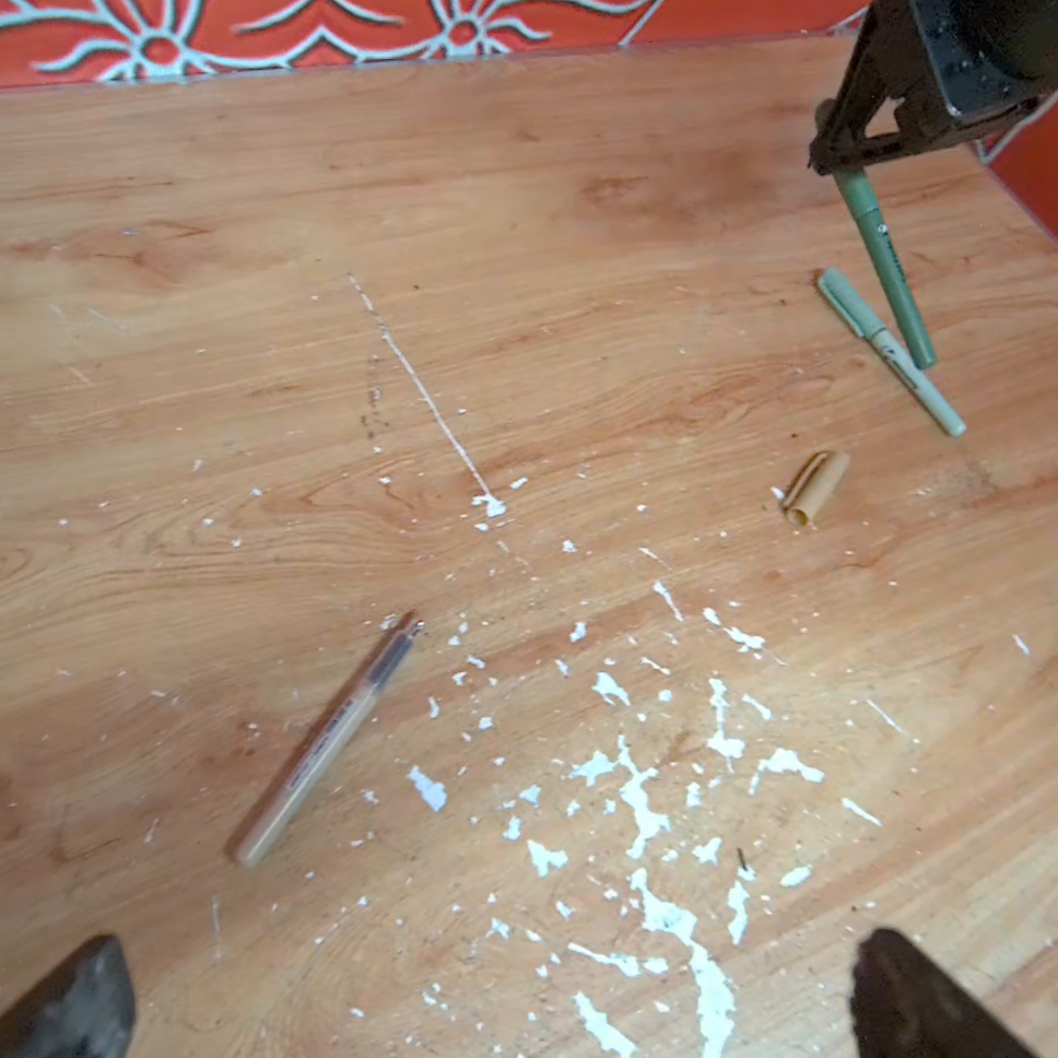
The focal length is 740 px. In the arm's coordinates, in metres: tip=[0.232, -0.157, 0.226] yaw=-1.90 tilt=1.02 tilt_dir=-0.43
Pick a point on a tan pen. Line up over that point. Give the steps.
Tan pen: pixel (328, 738)
Where the gripper would land: (383, 1013)
Offset right in the image ~ -0.030 m
Offset up in the image ~ 0.093 m
Image right, in the arm's axes = (cos(yaw), sin(yaw)) = (cos(-1.90), sin(-1.90)) = (-0.323, -0.946)
Image up, in the arm's axes = (-sin(yaw), cos(yaw)) = (0.946, -0.323)
Move = offset right * image right + offset up * image up = -0.030 * (-0.323, -0.946) + 0.093 * (0.946, -0.323) = (0.098, -0.002) m
Goal = tip + move = (0.232, -0.157) + (0.098, -0.002) = (0.330, -0.159) m
Distance to move = sqrt(0.098**2 + (-0.002)**2) = 0.098 m
Lined up to begin with (within 0.02 m)? 0.098 >= 0.02, so no
